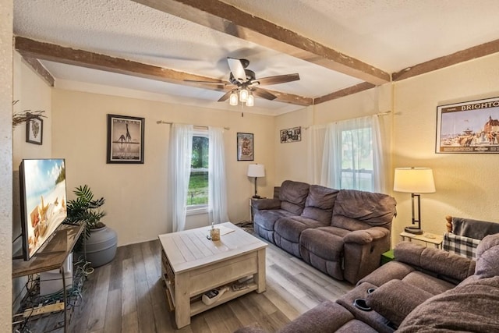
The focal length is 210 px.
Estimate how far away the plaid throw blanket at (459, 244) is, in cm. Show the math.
Edge pixels: (442, 241), (476, 250)
Actual size across the line of sight: about 31.3 cm
Apparent size = sqrt((476 - 442)^2 + (250 - 241)^2) = 35 px
Distance = focal length * actual size / apparent size = 210 * 31.3 / 35 = 187.8 cm
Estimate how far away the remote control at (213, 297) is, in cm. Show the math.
Edge pixels: (202, 302), (228, 287)
Actual size across the line of sight: about 28.5 cm
Apparent size = sqrt((228 - 202)^2 + (302 - 287)^2) = 30 px
Distance = focal length * actual size / apparent size = 210 * 28.5 / 30 = 199.5 cm
